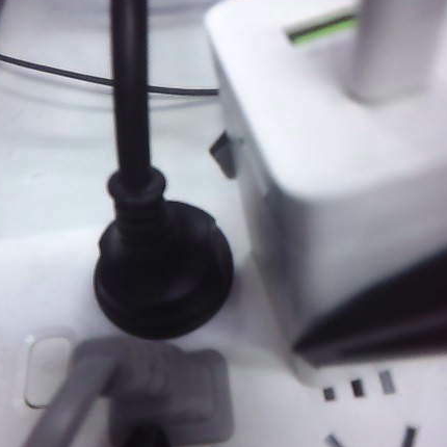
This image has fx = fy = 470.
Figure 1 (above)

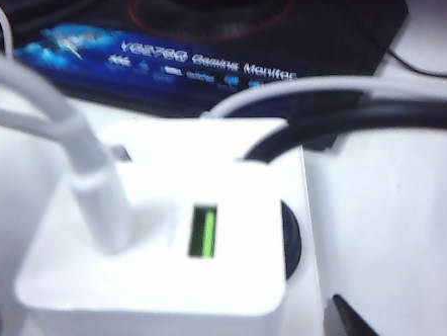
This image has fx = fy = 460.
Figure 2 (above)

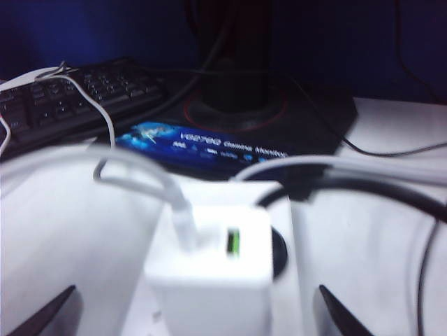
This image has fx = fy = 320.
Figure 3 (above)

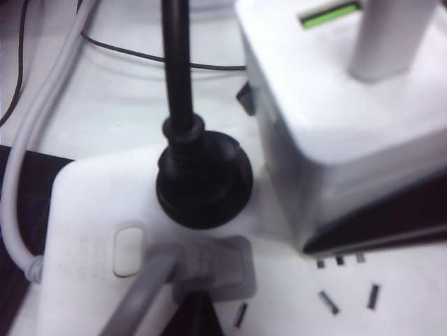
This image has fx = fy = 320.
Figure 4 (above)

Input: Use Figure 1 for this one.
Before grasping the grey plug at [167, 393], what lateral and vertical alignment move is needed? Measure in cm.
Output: Right 0.3 centimetres, up 0.3 centimetres.
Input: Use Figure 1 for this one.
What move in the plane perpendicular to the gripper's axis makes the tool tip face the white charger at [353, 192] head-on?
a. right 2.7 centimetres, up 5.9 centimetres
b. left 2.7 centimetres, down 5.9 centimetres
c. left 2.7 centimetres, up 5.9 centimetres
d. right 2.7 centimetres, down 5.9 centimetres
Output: a
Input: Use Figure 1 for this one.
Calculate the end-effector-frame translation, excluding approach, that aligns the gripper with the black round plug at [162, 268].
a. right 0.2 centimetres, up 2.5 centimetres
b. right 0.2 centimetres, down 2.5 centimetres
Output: a
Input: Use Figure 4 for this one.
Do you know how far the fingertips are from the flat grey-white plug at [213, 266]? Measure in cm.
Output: 1.0 centimetres.
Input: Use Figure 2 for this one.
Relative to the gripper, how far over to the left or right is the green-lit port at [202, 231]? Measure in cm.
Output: Right 0.8 centimetres.
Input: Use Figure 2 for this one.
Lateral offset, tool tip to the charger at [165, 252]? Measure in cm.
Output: Right 0.2 centimetres.
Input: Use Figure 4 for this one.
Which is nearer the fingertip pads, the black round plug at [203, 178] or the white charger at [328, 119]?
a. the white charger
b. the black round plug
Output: b
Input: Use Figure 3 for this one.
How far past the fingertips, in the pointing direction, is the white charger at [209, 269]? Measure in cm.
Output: 1.0 centimetres.
